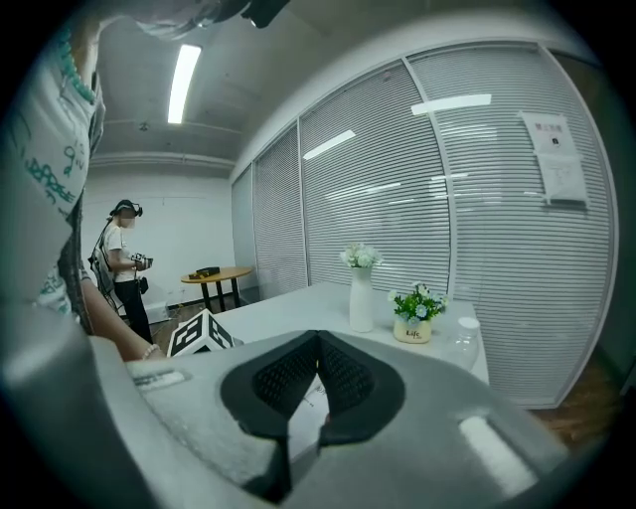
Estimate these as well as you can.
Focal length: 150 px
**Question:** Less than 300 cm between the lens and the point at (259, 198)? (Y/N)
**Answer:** Y

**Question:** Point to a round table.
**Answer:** (217, 278)

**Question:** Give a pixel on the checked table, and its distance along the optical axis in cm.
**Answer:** No checked table in this image

